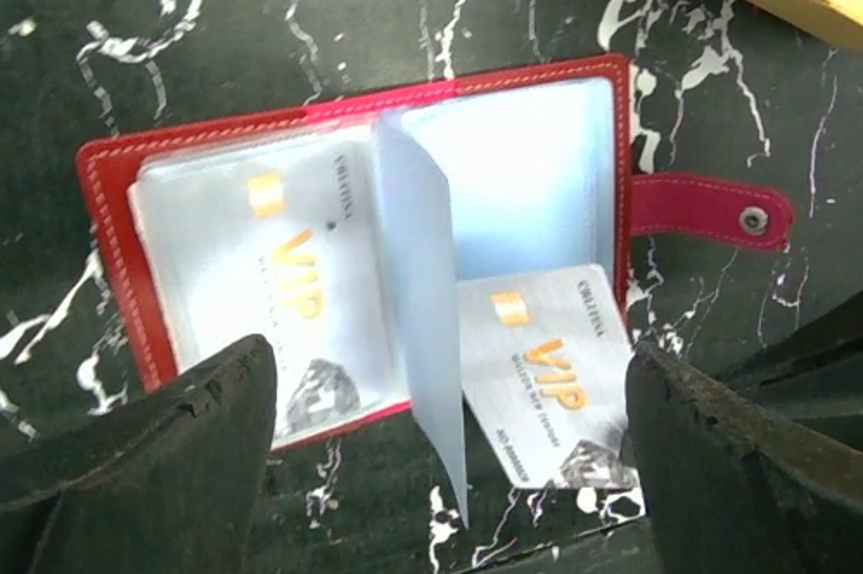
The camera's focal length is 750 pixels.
Query: If you stood in front of the camera looking at it, would the red card holder located at [670, 203] be on your left?
Options: no | yes
Result: yes
Query: Would the horizontal pixel coordinate of the centre be smaller than that of the red card holder located at [670, 203]?
Options: no | yes
Result: yes
